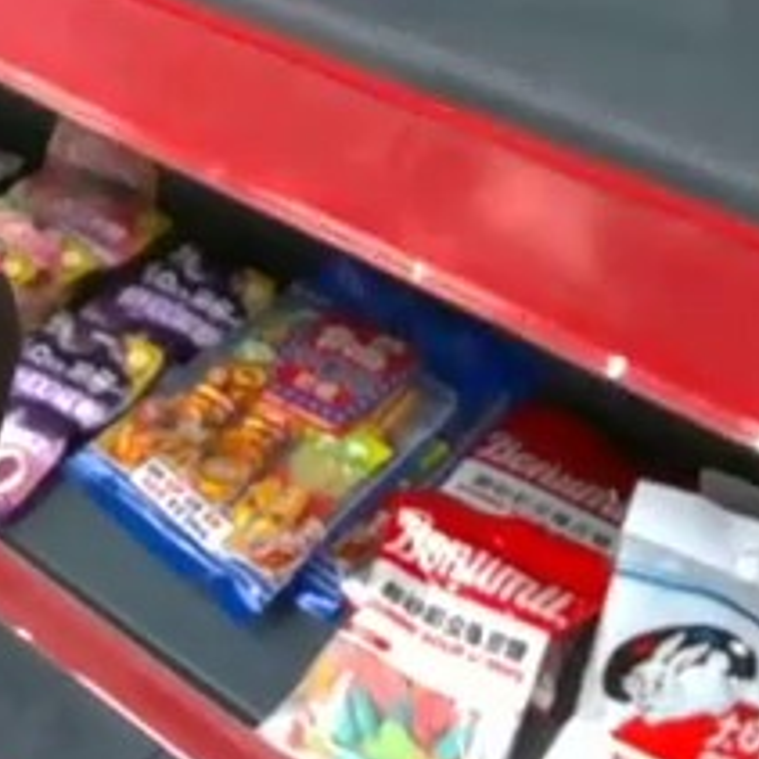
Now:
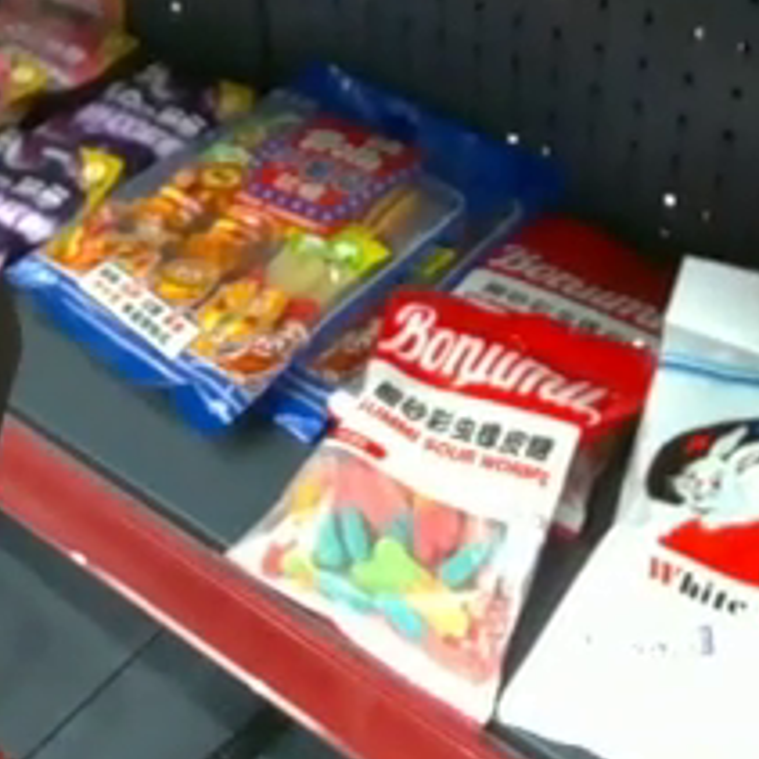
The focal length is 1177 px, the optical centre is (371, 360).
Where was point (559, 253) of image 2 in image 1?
[538, 441]
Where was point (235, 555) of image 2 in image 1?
[265, 730]
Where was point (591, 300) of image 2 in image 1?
[563, 490]
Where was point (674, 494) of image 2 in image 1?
[624, 692]
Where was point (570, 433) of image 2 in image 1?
[540, 638]
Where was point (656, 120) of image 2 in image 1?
hidden
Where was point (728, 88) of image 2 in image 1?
hidden
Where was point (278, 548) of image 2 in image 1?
[301, 725]
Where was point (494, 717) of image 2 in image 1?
out of view
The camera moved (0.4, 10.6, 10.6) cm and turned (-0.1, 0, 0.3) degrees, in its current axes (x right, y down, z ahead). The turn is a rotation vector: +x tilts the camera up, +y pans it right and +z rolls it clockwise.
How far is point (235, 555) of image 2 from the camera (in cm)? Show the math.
In image 1: (265, 730)
Lens distortion: small
Corrected for the turn = (265, 730) rotated by (0.1, 0, -0.3) degrees = (267, 728)
Shift in y = 728 − 555 = 173 px
Pixels from centre = 728 − 360 = 368 px
Depth = (focal length × move down − pixels from centre × move ahead) / shift = (1177 × 10.6 − 368 × 10.6) / 173 = (12476.2 − 3900.8) / 173 = 8575.4 / 173 = 49.6 cm
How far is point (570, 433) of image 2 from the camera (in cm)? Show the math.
In image 1: (540, 638)
Lens distortion: small
Corrected for the turn = (540, 638) rotated by (0.1, 0, -0.3) degrees = (541, 635)
Shift in y = 635 − 433 = 202 px
Pixels from centre = 635 − 360 = 275 px
Depth = (focal length × move down − pixels from centre × move ahead) / shift = (1177 × 10.6 − 275 × 10.6) / 202 = (12476.2 − 2915) / 202 = 9561.2 / 202 = 47.3 cm
